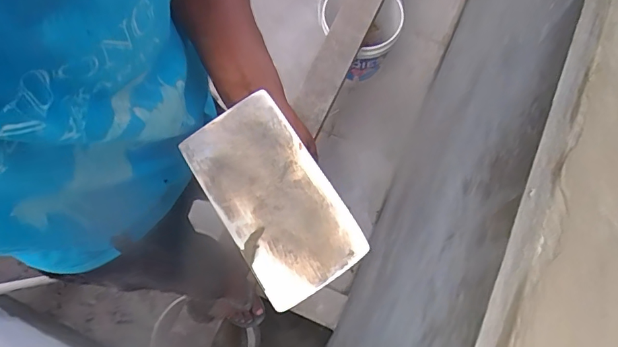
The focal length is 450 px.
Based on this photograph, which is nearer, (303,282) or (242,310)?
(303,282)

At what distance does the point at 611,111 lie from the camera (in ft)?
0.593

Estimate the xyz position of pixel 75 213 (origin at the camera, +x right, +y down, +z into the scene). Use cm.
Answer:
(-18.8, 3.2, 36.4)

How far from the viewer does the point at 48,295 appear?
1.519 metres

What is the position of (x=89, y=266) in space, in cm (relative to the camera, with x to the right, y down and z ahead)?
(-26.1, 11.1, 53.8)

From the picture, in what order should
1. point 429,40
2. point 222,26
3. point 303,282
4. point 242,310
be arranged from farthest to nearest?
1. point 429,40
2. point 242,310
3. point 222,26
4. point 303,282

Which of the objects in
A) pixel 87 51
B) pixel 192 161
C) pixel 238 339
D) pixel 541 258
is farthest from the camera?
pixel 238 339

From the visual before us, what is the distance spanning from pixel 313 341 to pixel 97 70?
1311mm

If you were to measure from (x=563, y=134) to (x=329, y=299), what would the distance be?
1.344 metres

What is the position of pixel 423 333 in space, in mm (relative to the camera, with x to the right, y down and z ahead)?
(92, 128, 362)

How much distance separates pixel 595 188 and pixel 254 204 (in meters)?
0.237

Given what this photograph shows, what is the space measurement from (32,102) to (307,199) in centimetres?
19.2

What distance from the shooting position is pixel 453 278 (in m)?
0.340

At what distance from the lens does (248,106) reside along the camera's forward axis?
0.374 m

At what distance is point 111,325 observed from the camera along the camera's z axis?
1577mm

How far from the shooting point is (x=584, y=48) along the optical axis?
0.205 m

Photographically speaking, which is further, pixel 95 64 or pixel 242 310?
pixel 242 310

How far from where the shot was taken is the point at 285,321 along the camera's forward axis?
1.476 meters

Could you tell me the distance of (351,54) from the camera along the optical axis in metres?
1.440

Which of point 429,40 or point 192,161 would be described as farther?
point 429,40

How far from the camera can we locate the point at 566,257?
16.4 cm

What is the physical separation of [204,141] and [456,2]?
179.1 centimetres

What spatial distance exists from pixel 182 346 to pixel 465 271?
1.086m
